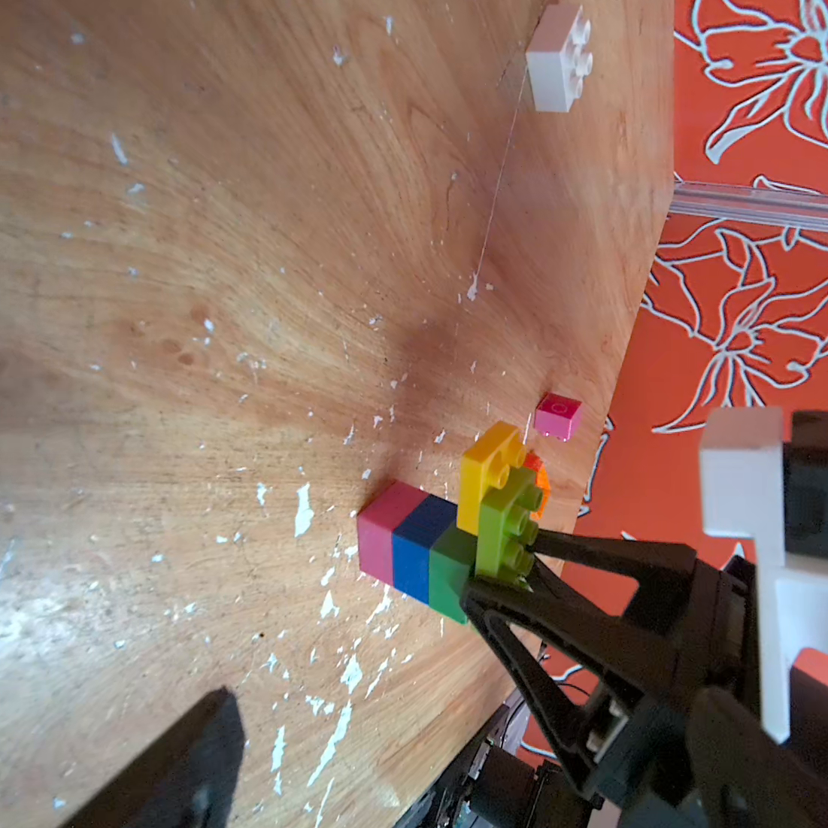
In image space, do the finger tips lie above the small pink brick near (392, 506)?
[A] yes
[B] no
[B]
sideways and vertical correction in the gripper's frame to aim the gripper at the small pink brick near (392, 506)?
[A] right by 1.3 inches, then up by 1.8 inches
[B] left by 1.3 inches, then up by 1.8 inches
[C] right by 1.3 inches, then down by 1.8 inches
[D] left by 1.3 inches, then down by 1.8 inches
[D]
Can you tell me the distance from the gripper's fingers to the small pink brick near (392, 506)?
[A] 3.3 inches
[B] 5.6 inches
[B]
